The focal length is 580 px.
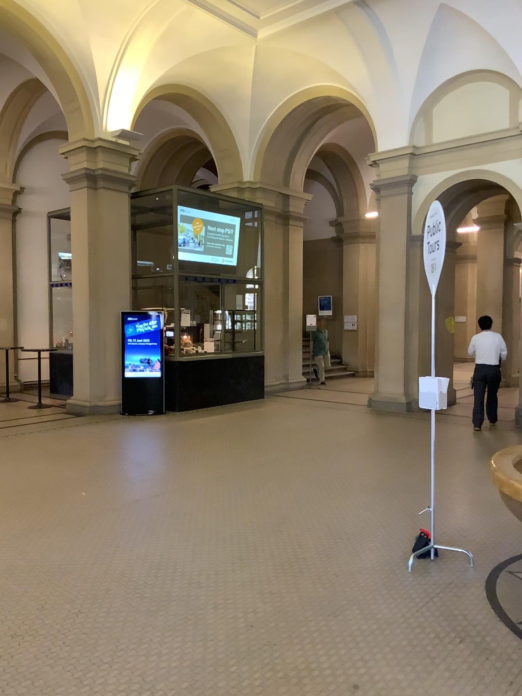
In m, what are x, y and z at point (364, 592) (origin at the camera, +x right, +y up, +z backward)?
(0.63, -1.51, -3.46)

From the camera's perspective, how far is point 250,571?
3764 mm

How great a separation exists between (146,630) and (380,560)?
1.65m

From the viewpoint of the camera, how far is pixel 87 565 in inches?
151

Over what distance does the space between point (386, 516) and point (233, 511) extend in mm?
1262

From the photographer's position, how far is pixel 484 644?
2.94m

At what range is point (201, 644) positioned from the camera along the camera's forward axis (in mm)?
2934

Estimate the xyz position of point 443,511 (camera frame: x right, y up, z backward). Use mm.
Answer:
(1553, -1447, -4902)

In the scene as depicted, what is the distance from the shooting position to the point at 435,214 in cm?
397

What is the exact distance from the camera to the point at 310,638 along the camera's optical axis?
9.77 feet

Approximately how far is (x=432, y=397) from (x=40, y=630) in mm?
2734

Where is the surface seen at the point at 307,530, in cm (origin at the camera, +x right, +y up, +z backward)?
(37, -146, -447)

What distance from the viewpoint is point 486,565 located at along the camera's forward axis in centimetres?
386

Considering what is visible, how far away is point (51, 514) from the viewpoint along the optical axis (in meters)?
4.76

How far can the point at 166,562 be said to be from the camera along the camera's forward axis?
3.89m
